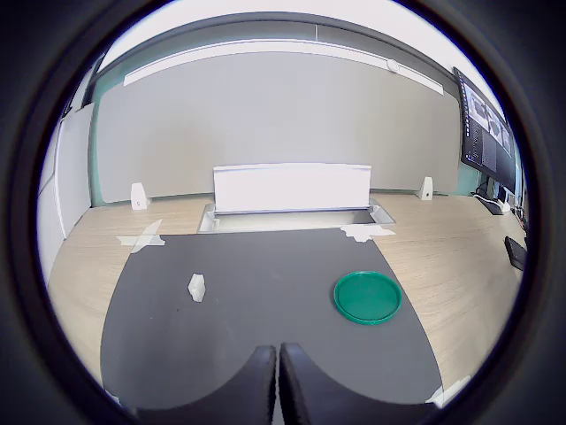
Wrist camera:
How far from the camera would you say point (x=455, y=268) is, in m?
0.296 m

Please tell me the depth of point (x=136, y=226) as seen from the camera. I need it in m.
0.401 m

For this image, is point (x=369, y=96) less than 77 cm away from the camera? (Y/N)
Y

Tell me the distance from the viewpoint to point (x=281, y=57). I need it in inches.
14.1 in

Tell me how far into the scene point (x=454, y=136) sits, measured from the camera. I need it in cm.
45.4 cm

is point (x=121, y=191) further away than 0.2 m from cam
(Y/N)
Y

